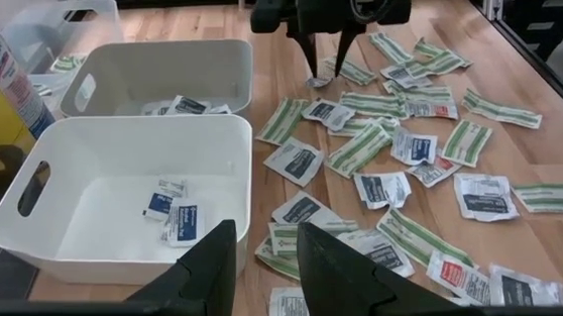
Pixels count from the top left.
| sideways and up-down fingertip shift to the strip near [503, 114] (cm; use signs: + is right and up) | 30.9, 0.1 |
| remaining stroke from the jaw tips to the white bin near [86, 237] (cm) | 18.3 |
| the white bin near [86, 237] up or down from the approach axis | down |
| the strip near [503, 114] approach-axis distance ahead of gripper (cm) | 30.6 |
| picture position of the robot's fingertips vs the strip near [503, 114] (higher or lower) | lower |
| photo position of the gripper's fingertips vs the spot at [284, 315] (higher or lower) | higher |
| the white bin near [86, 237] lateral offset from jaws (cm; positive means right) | -16.2 |
